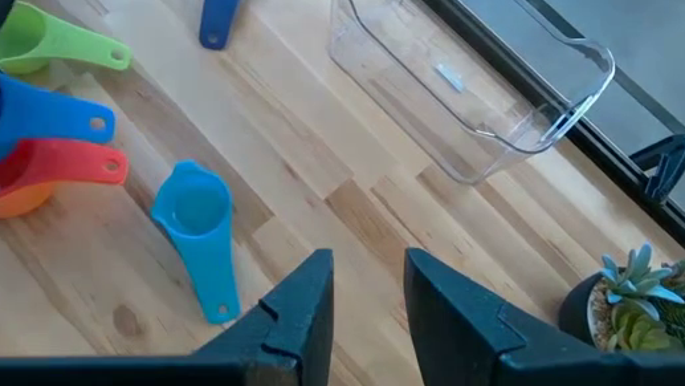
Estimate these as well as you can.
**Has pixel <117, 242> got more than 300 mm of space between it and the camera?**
yes

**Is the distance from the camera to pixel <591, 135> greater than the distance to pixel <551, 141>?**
yes

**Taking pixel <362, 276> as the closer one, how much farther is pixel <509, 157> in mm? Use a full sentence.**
Pixel <509, 157> is more remote from the camera than pixel <362, 276> by 76 mm.

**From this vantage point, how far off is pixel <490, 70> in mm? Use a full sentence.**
Pixel <490, 70> has a depth from the camera of 514 mm.

